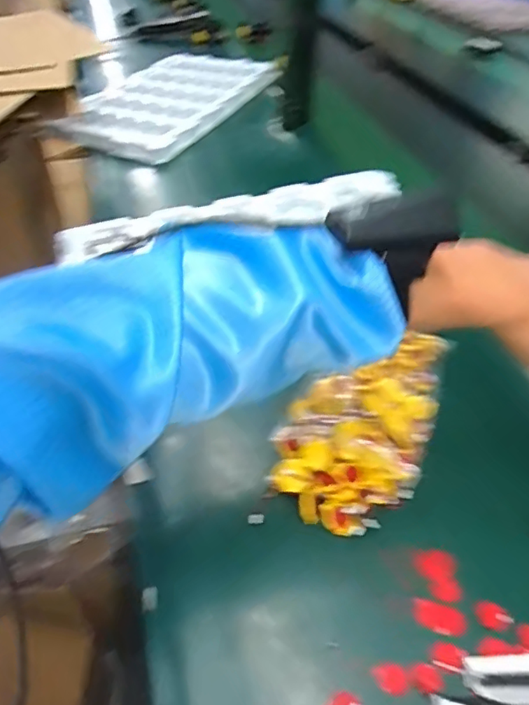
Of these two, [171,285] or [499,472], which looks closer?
[171,285]

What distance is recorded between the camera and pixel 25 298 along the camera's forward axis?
261 mm

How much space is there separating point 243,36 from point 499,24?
2.346ft

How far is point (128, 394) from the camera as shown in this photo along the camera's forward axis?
25.9 centimetres

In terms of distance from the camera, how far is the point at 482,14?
138.6 cm

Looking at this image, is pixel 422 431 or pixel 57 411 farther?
pixel 422 431

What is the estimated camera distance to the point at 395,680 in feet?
1.08

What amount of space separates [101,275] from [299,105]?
0.66 m

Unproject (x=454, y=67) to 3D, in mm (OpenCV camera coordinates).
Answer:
(660, -991, 1829)

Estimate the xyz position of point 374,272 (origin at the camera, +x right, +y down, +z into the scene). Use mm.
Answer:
(60, -44, 293)

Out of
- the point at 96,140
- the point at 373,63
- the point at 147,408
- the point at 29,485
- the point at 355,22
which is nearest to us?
the point at 29,485

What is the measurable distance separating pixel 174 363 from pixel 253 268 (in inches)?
2.73

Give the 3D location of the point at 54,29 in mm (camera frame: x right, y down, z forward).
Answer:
(-370, -567, 908)

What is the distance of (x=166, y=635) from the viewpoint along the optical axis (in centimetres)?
35.9

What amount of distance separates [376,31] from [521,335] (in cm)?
184.4

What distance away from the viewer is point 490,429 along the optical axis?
459mm

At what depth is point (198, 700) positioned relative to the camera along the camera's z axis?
1.101ft

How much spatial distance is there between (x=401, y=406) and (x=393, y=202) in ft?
0.67

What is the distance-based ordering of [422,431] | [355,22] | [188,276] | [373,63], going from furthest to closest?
[355,22]
[373,63]
[422,431]
[188,276]

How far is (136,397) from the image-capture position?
0.859 ft

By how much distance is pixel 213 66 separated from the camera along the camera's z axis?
105.1 cm

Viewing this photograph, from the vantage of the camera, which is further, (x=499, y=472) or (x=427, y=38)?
(x=427, y=38)
